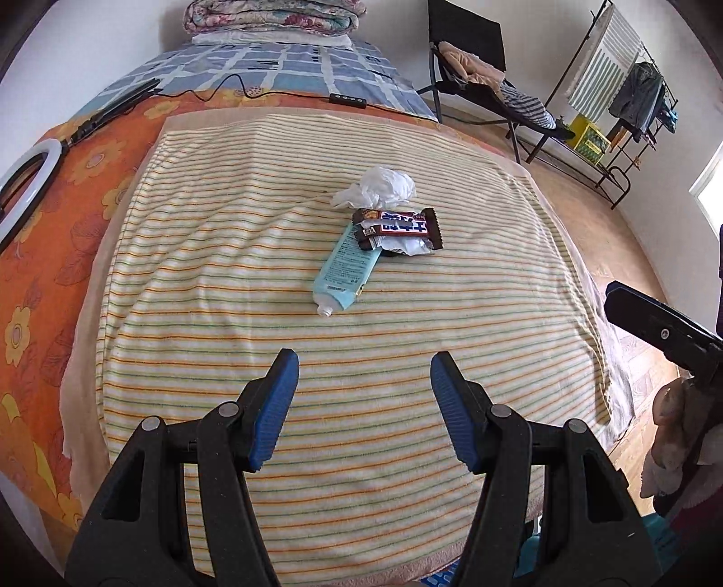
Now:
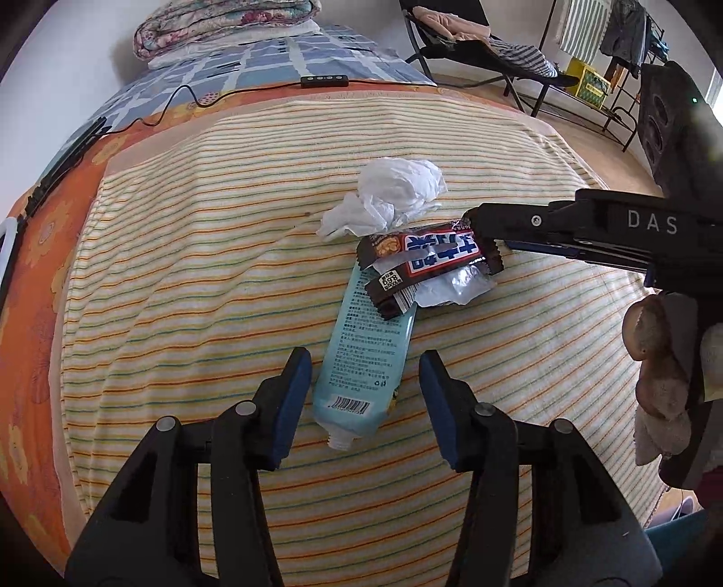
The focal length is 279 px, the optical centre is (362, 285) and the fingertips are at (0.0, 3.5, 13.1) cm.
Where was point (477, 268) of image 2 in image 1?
[424, 243]
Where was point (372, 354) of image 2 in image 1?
[351, 267]
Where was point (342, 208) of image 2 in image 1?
[347, 191]
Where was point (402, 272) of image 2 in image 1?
[376, 229]
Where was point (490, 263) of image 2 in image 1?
[434, 242]
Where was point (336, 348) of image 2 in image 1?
[331, 262]
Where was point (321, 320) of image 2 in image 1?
[324, 249]
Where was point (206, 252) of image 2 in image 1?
[256, 198]
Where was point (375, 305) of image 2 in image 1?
[358, 243]
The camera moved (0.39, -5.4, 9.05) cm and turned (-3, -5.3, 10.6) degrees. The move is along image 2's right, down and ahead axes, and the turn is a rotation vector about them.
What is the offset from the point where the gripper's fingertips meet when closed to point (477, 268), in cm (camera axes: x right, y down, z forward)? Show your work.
Same point in image 1: (424, 243)
Lens distortion: small
Corrected for the turn = (424, 243) rotated by (3, 5.3, -10.6) degrees = (442, 213)
Parallax in y = 213 - 268 = -55 px
Pixels from centre = 213 - 285 = -72 px
Depth = (focal length · move down - pixels from centre · move ahead) / parallax = (279 · (-5.4) - (-72) · 9.05) / (-55) = (-1506.6 - (-651.6)) / (-55) = -855 / (-55) = 15.5 cm
Right of the camera ≈ 6.9 cm
Down from the camera ≈ -1.0 cm
Offset = (right, down, depth) - fingertips = (6.9, -1.0, 15.5) - (0.0, 3.5, 13.1) = (6.9, -4.5, 2.4) cm
Would the fingertips close on that exact spot? no
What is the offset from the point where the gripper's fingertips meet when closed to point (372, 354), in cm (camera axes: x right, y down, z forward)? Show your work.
Same point in image 1: (351, 267)
Lens distortion: small
Corrected for the turn = (351, 267) rotated by (3, 5.3, -10.6) degrees = (372, 252)
Parallax in y = 252 - 354 = -102 px
Pixels from centre = 252 - 285 = -33 px
Depth = (focal length · move down - pixels from centre · move ahead) / parallax = (279 · (-5.4) - (-33) · 9.05) / (-102) = (-1506.6 - (-298.65)) / (-102) = -1207.95 / (-102) = 11.8 cm
Right of the camera = (x - centre x) · depth / focal length = (372 - 362) · 11.8 / 279 = 0.4 cm
Down from the camera = (y - centre y) · depth / focal length = (354 - 285) · 11.8 / 279 = 2.9 cm
Offset = (right, down, depth) - fingertips = (0.4, 2.9, 11.8) - (0.0, 3.5, 13.1) = (0.4, -0.6, -1.3) cm
Would the fingertips close on that exact spot? yes
